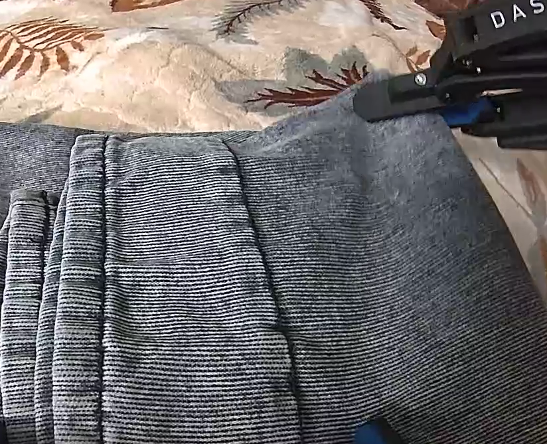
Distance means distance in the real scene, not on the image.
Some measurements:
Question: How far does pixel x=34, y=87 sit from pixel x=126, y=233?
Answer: roughly 17.9 cm

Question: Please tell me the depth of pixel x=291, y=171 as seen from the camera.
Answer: roughly 16.6 cm

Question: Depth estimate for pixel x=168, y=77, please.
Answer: roughly 23.6 cm

